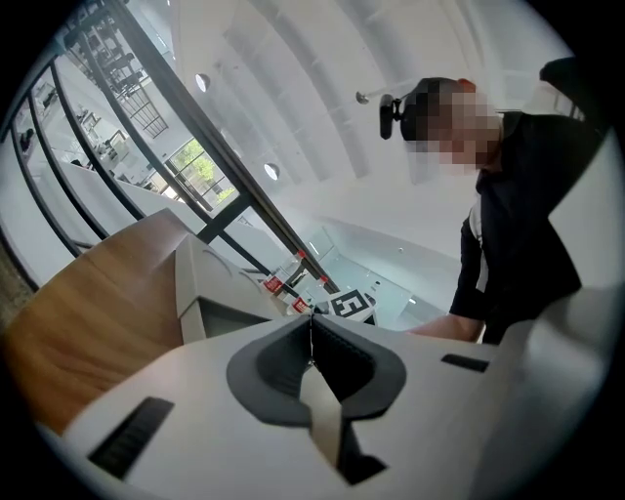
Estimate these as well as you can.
point (357, 163) distance from viewpoint = 3.27 m
greater camera distance (point (403, 284), point (319, 159)) = point (319, 159)
measured depth of point (425, 212) = 1.94 m
point (369, 274) depth = 4.04 m
deeper of point (286, 153) and point (425, 186) = point (286, 153)
point (369, 274) to point (319, 159) dist = 3.66 m
